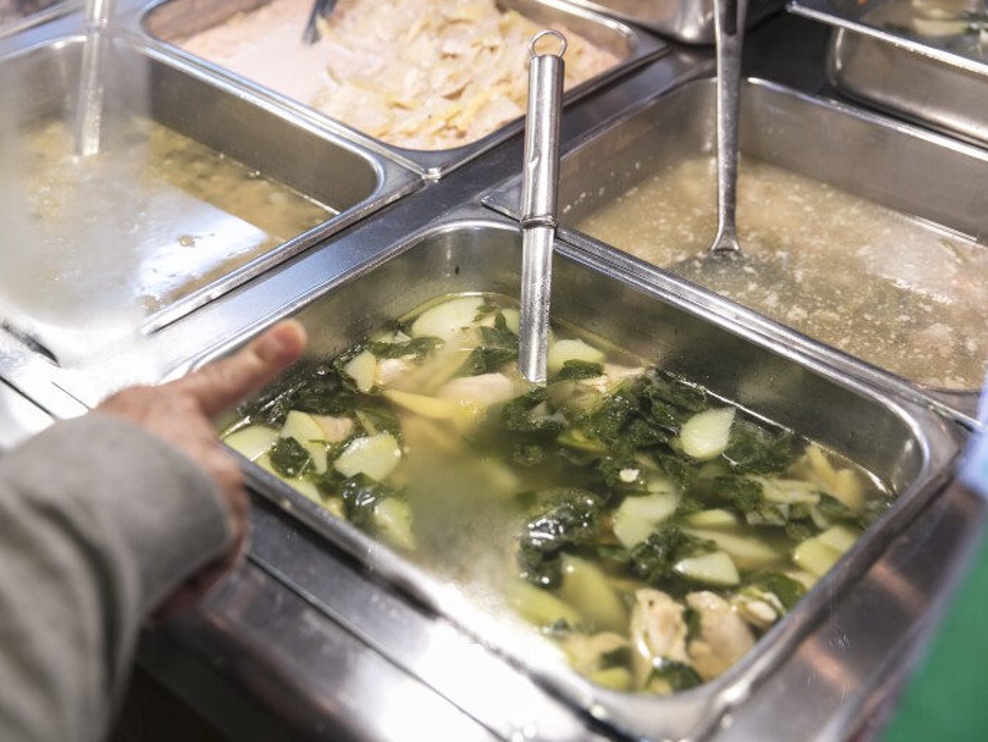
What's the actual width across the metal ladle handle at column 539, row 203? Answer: Around 1.9 cm, I'd say.
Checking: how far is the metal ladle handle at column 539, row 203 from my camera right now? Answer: That's 105.8 cm.
